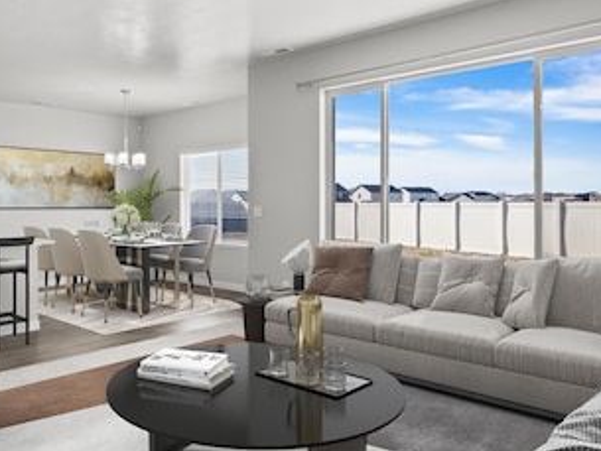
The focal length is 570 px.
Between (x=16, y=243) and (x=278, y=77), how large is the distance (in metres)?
3.04

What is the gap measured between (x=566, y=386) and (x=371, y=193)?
2.60 metres

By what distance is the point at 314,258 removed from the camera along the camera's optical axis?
187 inches

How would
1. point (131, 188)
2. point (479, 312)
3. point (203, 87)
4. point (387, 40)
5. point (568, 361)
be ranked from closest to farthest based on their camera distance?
1. point (568, 361)
2. point (479, 312)
3. point (387, 40)
4. point (203, 87)
5. point (131, 188)

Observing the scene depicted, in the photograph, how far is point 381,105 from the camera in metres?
5.38

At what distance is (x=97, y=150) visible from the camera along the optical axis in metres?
8.59

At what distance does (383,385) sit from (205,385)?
2.55ft

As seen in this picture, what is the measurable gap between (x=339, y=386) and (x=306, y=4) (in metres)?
2.95

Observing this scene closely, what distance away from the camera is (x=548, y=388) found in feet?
10.9

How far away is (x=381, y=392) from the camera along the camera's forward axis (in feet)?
8.15

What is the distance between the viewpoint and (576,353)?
10.6 ft

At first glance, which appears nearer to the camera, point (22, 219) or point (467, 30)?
point (467, 30)

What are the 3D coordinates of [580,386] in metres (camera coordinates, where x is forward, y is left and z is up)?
(3.21, -1.37, -0.81)

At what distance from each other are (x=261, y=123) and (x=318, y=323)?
3718mm

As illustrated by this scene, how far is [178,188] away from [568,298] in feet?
19.9

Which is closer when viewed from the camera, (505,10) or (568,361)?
(568,361)

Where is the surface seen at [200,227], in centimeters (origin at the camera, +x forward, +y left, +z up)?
(723, 134, -2)

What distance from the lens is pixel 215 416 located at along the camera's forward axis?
2.11m

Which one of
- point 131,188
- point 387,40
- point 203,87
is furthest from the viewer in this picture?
point 131,188

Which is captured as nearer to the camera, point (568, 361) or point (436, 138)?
point (568, 361)

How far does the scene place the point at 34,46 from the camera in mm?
4809

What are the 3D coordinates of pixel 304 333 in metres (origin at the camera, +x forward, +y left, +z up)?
(2.63, 0.00, -0.49)

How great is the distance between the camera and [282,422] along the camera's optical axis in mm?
2094
